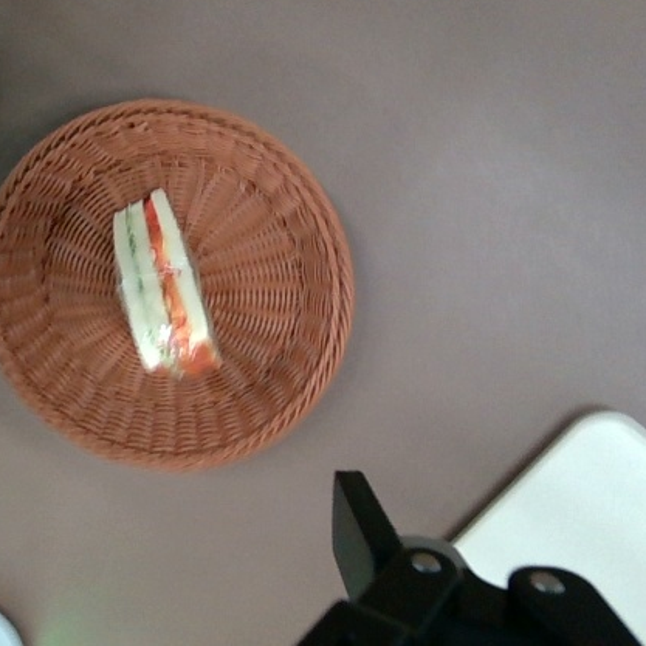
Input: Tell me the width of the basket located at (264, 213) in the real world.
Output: About 11.5 in.
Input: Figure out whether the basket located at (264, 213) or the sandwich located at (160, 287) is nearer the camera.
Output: The sandwich sits closer.
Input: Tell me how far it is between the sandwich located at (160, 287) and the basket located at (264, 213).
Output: Estimated: 4.6 in.
